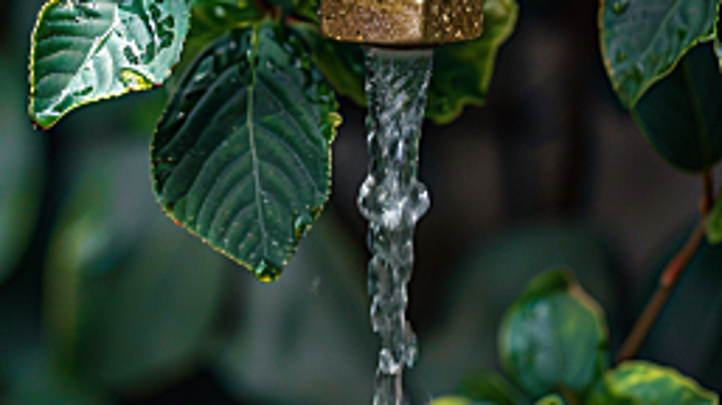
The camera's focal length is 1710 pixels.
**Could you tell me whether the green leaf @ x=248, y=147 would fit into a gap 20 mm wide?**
no

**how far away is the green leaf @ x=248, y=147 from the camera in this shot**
311 mm

